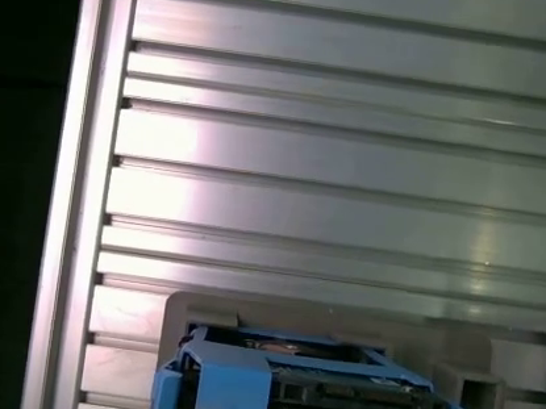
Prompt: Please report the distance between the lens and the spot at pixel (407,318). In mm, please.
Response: Looks like 351 mm.

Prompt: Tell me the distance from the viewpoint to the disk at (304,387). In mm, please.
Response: It's about 192 mm away.

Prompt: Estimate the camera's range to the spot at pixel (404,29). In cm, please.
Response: Close to 37.0 cm.

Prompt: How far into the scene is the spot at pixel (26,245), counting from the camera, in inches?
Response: Roughly 43.5 in from the viewpoint.

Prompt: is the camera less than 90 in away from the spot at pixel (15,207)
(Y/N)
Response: Y

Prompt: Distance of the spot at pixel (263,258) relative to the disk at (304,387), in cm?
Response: Somewhere around 16.0 cm.

